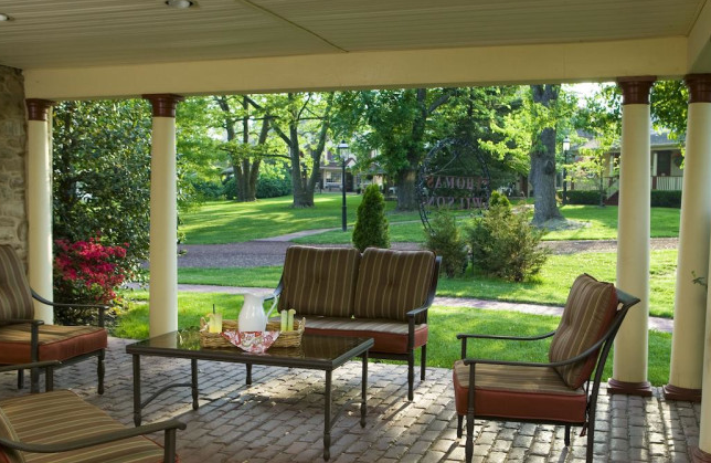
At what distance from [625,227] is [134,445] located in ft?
13.3

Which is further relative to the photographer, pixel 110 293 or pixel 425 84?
pixel 110 293

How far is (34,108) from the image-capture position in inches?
294

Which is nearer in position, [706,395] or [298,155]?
[706,395]

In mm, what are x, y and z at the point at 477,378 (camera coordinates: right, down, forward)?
(704, 847, 4335)

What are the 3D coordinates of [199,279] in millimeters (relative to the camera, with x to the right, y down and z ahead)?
(-2793, 851, 13600)

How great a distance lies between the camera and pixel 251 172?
27.2 meters

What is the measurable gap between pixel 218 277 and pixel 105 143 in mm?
4968

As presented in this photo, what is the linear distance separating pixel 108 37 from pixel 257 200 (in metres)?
22.3

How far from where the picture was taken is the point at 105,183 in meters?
9.33

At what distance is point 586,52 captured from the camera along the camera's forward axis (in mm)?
5691

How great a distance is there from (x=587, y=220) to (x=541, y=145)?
3466 mm

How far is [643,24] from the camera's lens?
5.11 m

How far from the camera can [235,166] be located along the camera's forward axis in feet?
87.7

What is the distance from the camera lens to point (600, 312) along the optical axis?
4.05m

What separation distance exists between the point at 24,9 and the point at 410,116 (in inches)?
466

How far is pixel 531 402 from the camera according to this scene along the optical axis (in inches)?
160

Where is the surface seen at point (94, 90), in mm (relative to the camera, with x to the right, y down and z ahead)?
(-2464, -1334, 7219)

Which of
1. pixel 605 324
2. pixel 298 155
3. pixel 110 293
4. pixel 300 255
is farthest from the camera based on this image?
pixel 298 155

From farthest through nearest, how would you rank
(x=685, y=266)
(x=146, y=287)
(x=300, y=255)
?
(x=146, y=287), (x=300, y=255), (x=685, y=266)

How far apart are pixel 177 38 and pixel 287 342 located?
259 centimetres

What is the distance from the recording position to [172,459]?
3.06m
